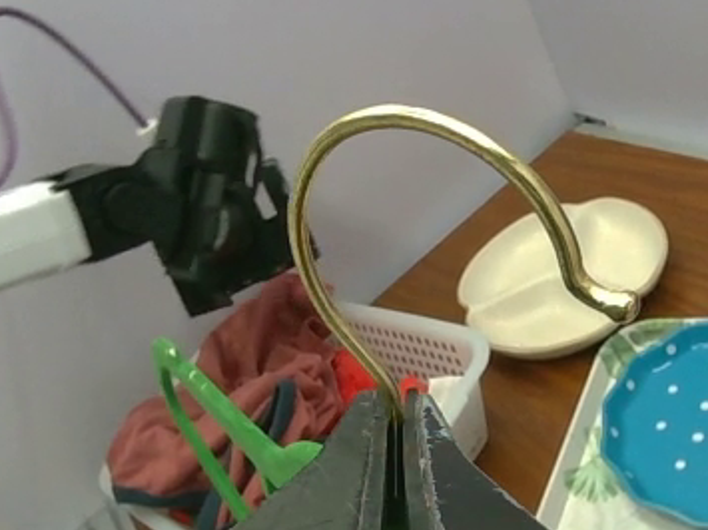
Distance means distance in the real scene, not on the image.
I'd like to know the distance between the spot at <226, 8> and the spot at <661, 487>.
59.8cm
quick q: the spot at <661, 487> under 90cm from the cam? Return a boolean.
True
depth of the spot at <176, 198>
57.3cm
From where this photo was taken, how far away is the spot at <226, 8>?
80.0cm
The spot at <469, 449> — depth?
64.4cm
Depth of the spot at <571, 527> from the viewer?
57.2cm
